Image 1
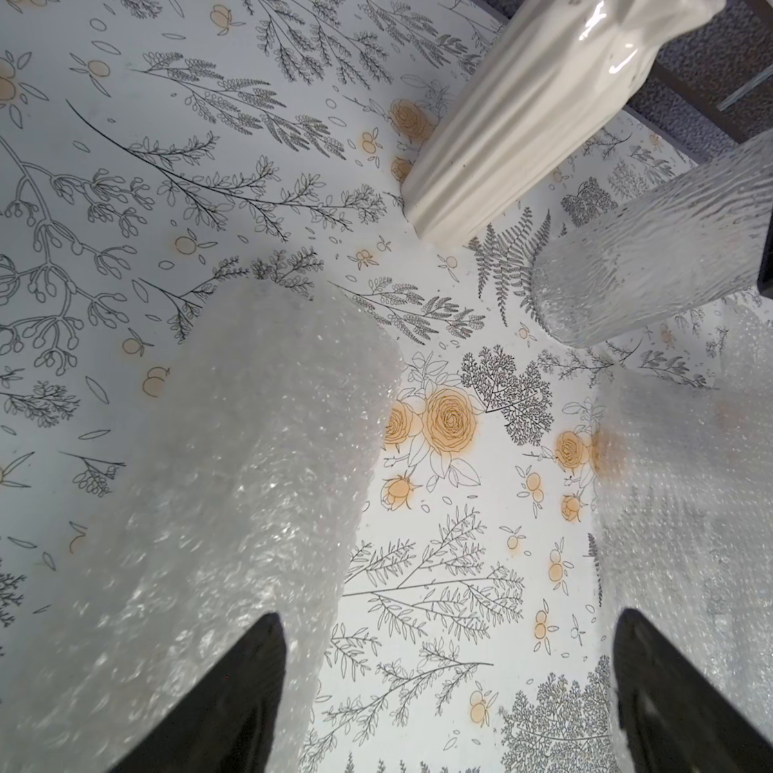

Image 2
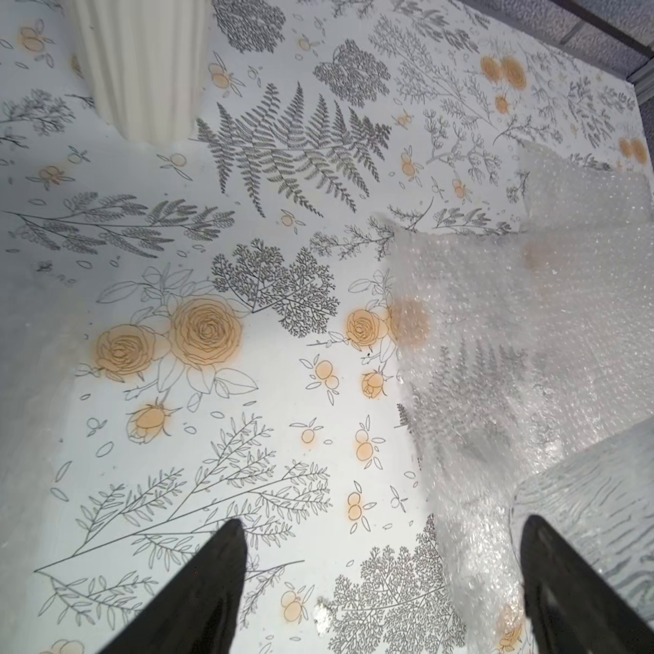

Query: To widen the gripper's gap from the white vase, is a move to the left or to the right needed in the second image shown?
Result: right
